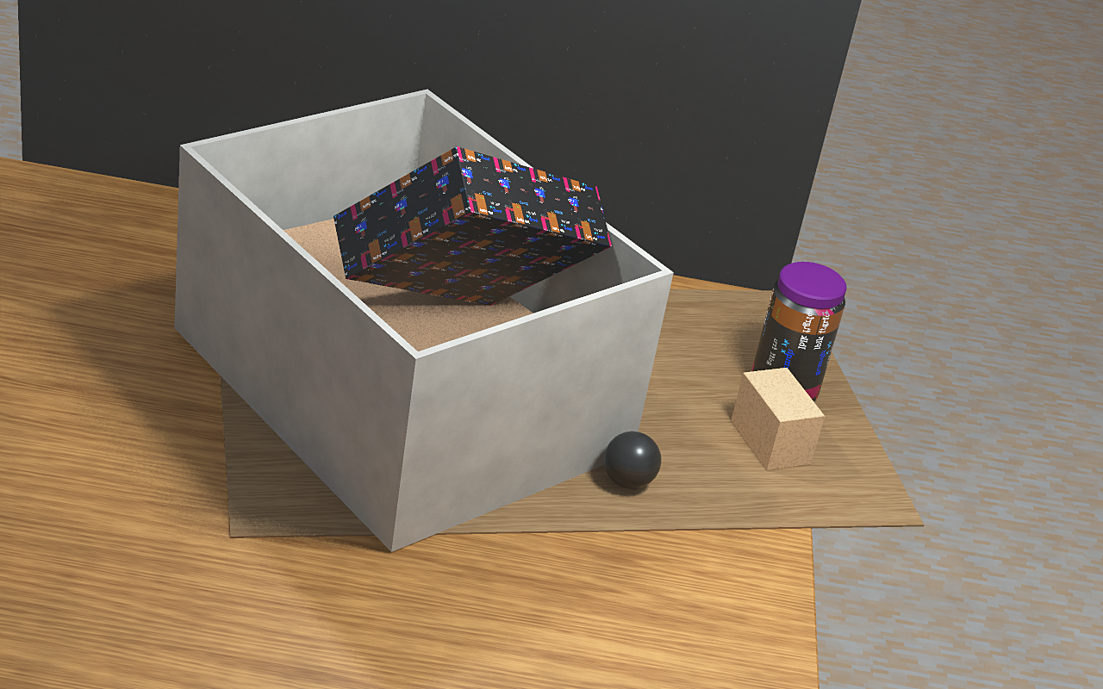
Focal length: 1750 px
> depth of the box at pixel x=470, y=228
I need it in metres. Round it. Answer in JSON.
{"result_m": 1.6}
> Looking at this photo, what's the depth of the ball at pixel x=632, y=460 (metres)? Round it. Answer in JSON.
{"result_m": 1.7}
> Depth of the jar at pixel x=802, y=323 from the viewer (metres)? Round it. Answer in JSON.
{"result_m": 1.8}
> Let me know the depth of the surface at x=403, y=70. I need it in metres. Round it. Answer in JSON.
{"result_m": 2.2}
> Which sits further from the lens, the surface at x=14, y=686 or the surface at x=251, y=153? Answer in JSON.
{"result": "surface at x=251, y=153"}
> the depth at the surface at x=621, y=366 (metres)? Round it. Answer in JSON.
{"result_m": 1.7}
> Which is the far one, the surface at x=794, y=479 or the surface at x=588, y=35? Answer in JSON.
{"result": "surface at x=588, y=35"}
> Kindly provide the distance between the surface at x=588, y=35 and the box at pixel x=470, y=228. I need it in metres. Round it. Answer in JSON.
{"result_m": 0.6}
